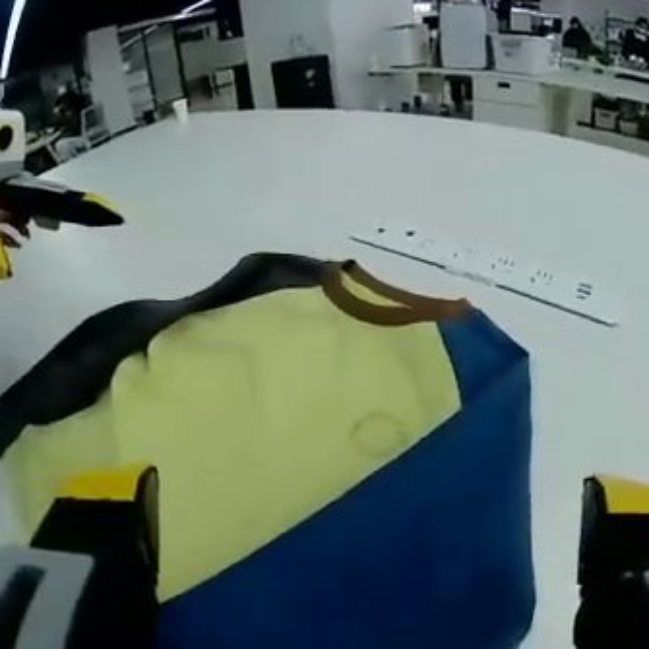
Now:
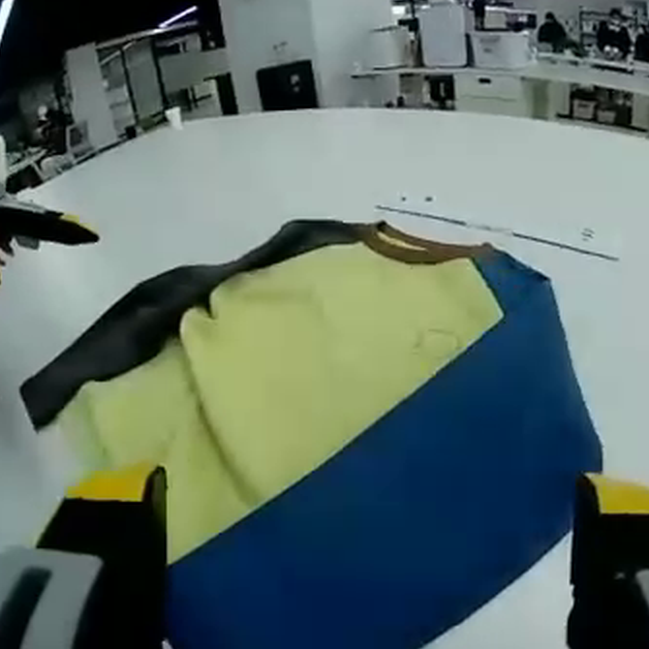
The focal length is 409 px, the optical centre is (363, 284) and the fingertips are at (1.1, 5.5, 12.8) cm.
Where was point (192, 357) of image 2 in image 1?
[119, 416]
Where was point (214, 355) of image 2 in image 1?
[142, 415]
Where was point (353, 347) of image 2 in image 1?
[289, 422]
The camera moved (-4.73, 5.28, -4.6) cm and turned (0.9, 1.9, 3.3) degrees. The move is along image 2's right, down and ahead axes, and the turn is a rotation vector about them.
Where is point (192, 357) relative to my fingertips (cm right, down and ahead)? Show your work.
Same point in image 1: (119, 416)
Lens distortion: too large to triangulate
Depth: about 27.5 cm
Right of the camera: about -12.4 cm
Down from the camera: about 5.3 cm
Offset = (right, down, depth) - fingertips = (-12.4, 5.3, 27.5) - (1.1, 5.5, 12.8) = (-13.5, -0.2, 14.7) cm
Between the fingers? no
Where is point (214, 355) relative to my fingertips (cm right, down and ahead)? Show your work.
Same point in image 1: (142, 415)
Lens distortion: too large to triangulate
Depth: about 28.0 cm
Right of the camera: about -10.8 cm
Down from the camera: about 5.2 cm
Offset = (right, down, depth) - fingertips = (-10.8, 5.2, 28.0) - (1.1, 5.5, 12.8) = (-11.9, -0.3, 15.2) cm
Between the fingers? no
